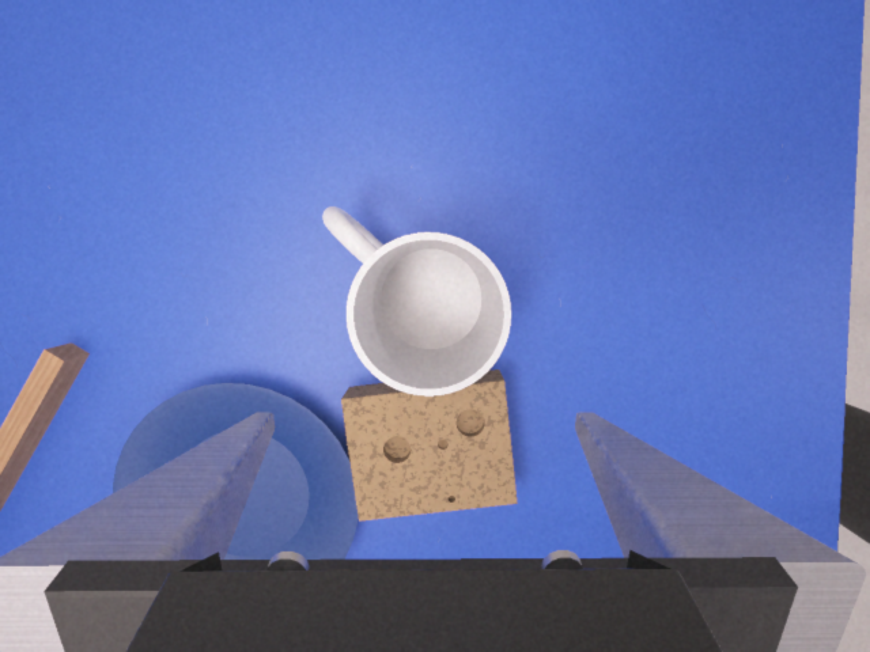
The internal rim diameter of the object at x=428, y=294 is 67 millimeters.
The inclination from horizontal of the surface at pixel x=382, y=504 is 0°.
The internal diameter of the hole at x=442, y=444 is 6 millimeters.
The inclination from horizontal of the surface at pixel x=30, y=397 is 0°.
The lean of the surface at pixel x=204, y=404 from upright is 71°.
